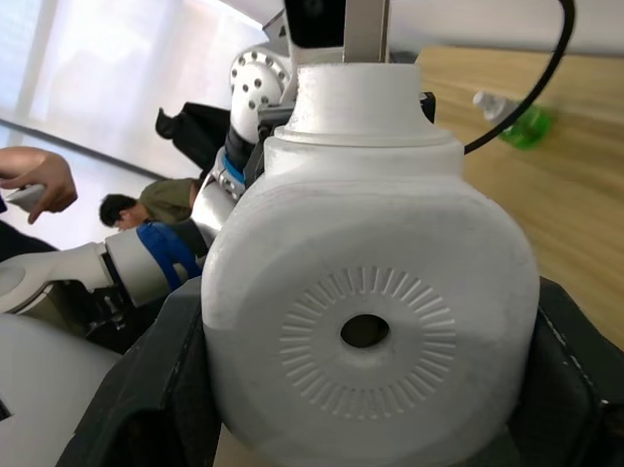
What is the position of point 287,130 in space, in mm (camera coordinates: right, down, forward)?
(-5, -19, 78)

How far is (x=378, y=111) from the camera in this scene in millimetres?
70

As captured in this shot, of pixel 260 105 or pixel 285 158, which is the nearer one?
pixel 285 158

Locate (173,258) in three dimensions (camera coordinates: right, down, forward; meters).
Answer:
(-0.109, 0.019, 0.332)

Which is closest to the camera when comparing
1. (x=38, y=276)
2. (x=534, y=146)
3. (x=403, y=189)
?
(x=403, y=189)

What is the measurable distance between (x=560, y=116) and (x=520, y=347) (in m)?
0.434

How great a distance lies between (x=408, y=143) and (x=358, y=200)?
14 millimetres

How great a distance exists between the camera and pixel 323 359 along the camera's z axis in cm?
7.2

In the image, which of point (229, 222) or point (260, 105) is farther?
point (260, 105)

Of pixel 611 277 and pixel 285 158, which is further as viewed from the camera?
pixel 611 277

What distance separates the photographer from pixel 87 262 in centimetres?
31.2

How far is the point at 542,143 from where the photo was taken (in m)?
0.431

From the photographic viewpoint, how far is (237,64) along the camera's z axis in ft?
1.036

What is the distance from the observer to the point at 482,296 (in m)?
0.068

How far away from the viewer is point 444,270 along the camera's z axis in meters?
0.067

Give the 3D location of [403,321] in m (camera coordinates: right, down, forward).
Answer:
(0.015, 0.015, 0.070)

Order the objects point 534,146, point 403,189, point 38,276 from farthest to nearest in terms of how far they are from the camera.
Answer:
point 534,146
point 38,276
point 403,189

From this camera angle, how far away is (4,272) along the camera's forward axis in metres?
0.298

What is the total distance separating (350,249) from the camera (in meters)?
0.065

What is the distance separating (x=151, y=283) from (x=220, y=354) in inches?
10.78

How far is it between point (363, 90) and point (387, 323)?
0.129 feet

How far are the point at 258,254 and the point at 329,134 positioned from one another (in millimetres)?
24

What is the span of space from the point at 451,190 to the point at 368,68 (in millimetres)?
24
